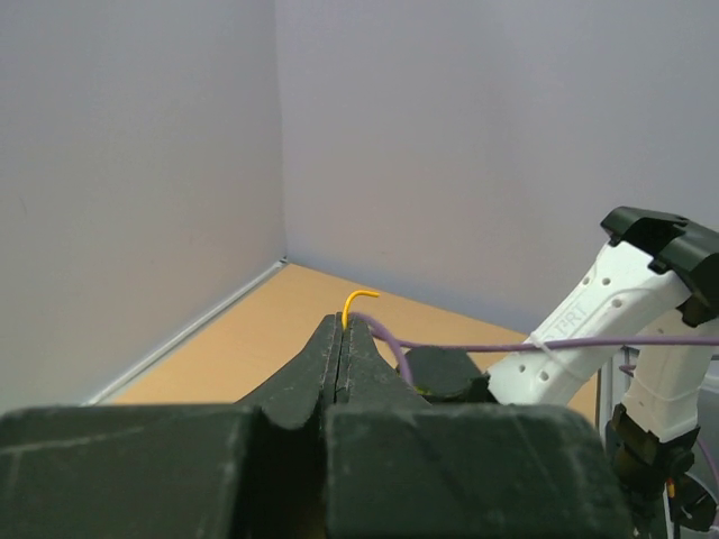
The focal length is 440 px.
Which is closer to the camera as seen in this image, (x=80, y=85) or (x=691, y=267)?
(x=691, y=267)

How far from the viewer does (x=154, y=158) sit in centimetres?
68.7

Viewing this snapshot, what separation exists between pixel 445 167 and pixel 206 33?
1.552 ft

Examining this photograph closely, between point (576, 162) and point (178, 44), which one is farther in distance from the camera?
point (576, 162)

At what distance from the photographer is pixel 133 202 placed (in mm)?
674

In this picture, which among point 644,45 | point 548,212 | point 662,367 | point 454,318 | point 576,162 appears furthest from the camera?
point 454,318

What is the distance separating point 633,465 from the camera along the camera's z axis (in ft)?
1.859

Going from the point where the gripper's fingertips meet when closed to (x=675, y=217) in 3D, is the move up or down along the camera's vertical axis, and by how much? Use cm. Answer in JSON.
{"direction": "up", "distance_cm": 7.0}

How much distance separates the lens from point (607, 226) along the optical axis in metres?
0.389

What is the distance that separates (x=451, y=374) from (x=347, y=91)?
67.6 centimetres

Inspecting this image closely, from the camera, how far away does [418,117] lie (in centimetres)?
81.9

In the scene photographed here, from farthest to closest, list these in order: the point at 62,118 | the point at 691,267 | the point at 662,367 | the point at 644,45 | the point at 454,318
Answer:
the point at 454,318 > the point at 644,45 > the point at 62,118 > the point at 662,367 > the point at 691,267

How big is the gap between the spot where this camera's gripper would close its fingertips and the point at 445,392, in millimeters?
211

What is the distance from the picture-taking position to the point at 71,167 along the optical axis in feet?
1.882

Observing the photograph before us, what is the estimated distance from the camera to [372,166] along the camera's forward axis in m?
0.906

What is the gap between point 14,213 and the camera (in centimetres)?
52.8

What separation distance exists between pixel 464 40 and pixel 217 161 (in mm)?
482

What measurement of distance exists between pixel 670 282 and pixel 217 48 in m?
0.738

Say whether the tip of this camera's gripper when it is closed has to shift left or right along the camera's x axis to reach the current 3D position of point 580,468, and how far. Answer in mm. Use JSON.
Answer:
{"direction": "right", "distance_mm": 22}

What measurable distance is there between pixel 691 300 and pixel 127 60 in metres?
0.729

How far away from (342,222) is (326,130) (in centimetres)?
20.4

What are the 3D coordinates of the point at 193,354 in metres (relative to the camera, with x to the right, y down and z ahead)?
(-0.306, 0.142, 0.794)

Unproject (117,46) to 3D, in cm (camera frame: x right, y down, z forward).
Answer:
(-33.0, -30.8, 58.5)

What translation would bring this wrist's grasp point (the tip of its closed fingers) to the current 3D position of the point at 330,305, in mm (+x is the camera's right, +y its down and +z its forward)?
(-62, 48, 792)

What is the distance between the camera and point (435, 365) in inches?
14.17

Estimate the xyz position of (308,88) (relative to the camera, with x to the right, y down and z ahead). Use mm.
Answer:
(-110, -380, 887)

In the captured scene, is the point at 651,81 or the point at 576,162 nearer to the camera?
the point at 651,81
